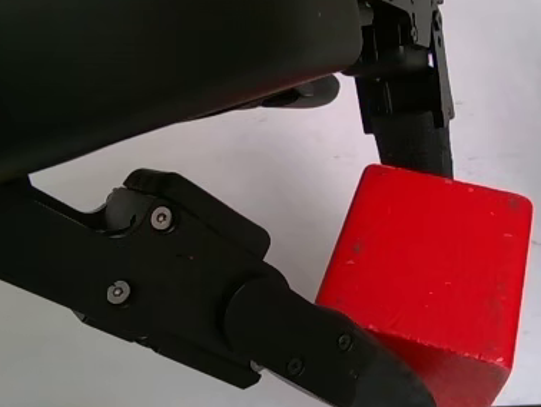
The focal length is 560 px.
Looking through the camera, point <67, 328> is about 9.4 in away.
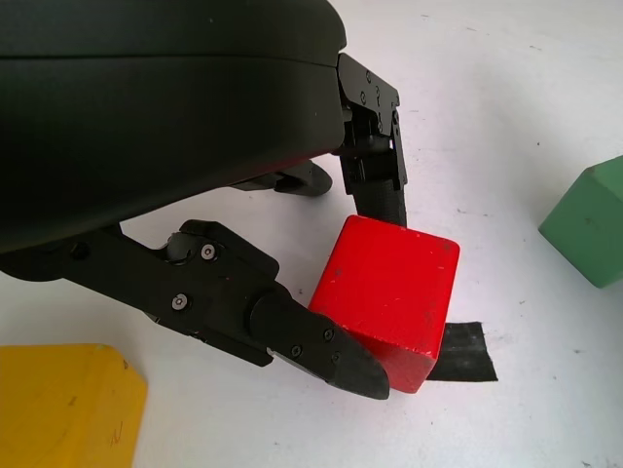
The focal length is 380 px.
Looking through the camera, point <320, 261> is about 8.6 in away.
